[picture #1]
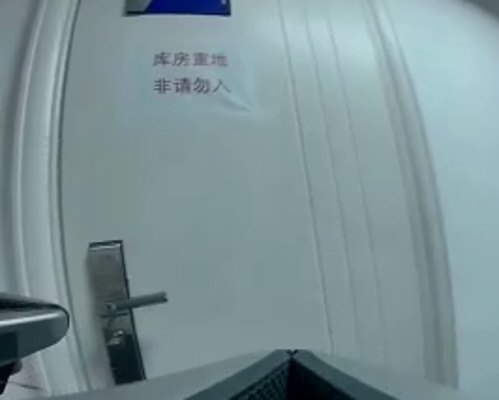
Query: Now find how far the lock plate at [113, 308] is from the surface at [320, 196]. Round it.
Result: It comes to 51 centimeters.
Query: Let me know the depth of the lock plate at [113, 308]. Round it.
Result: Roughly 53 centimeters from the viewpoint.
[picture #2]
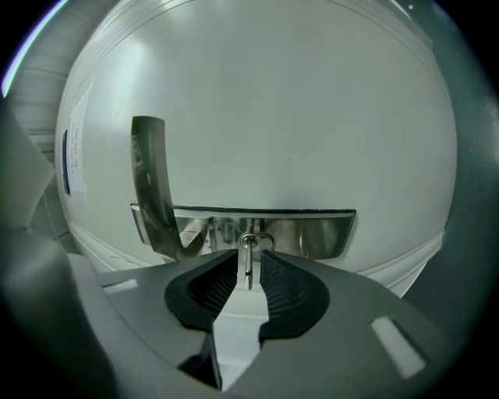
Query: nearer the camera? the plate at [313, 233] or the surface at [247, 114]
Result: The surface at [247, 114], I think.
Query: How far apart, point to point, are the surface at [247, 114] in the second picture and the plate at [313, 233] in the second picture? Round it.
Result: Somewhere around 14 centimeters.
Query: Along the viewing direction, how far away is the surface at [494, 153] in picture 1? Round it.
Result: 82 centimeters or so.
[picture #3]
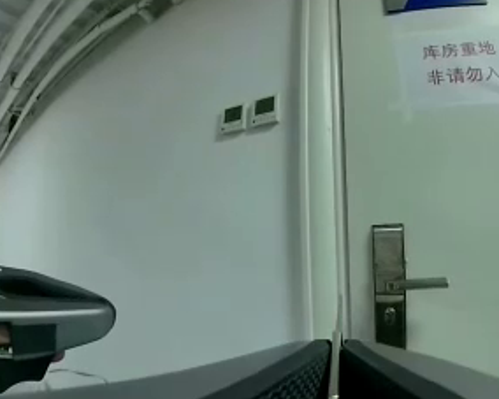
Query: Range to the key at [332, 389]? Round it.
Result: Looks like 8 centimeters.
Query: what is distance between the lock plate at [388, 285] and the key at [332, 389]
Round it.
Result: Just about 47 centimeters.
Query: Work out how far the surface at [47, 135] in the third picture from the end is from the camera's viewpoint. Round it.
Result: The surface at [47, 135] in the third picture from the end sits about 57 centimeters away.
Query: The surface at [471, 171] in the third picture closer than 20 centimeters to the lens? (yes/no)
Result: no
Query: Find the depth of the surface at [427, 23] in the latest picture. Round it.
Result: I'd estimate 50 centimeters.
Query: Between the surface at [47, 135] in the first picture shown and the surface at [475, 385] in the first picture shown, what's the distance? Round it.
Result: ~141 centimeters
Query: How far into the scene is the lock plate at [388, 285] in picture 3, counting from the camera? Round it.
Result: Around 47 centimeters.
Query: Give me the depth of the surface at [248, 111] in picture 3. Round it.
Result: Somewhere near 76 centimeters.
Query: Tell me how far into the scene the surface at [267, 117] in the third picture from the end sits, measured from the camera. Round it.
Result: The camera is 67 centimeters from the surface at [267, 117] in the third picture from the end.
